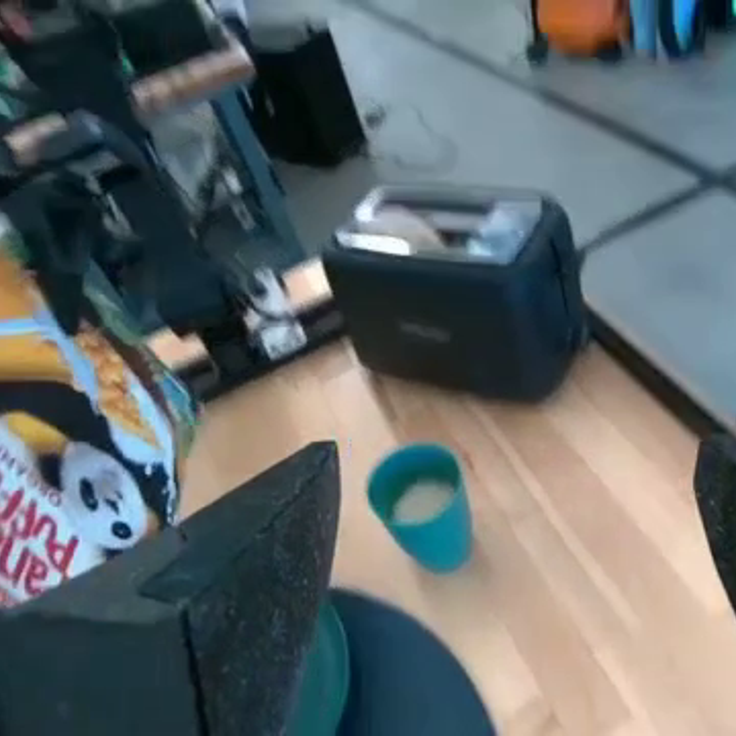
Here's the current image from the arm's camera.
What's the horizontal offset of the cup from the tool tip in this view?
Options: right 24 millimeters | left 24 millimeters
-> left 24 millimeters
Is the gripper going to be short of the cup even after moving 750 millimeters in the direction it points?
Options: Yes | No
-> No
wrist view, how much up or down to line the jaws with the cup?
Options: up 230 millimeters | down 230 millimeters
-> down 230 millimeters
